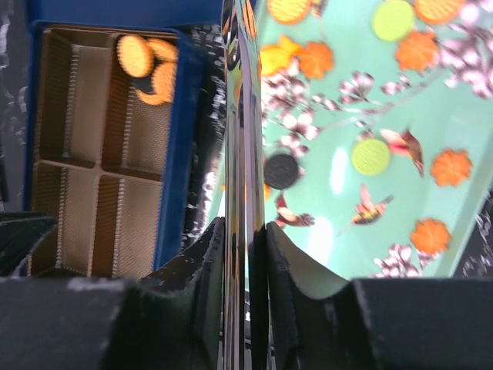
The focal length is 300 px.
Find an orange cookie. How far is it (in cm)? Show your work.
Position in the image: (434, 11)
Endpoints: (416, 12), (458, 12)
Apparent span = 458 - 416 = 42 px
Physical span: about 4.3 cm
Distance = focal length * physical span / apparent span = 300 * 4.3 / 42 = 30.7 cm
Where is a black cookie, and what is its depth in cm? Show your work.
Position in the image: (281, 171)
Endpoints: (281, 154), (281, 189)
Apparent span = 189 - 154 = 35 px
Physical span: about 4.4 cm
Distance = focal length * physical span / apparent span = 300 * 4.4 / 35 = 37.7 cm
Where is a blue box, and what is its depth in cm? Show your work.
Position in the image: (78, 31)
Endpoints: (27, 137), (192, 139)
Apparent span = sqrt((192 - 27)^2 + (139 - 137)^2) = 165 px
Physical span: about 22.2 cm
Distance = focal length * physical span / apparent span = 300 * 22.2 / 165 = 40.4 cm
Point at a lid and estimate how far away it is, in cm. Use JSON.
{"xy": [129, 13], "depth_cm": 43.0}
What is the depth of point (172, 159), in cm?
35.7
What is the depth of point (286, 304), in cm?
7.5
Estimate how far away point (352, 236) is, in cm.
38.4
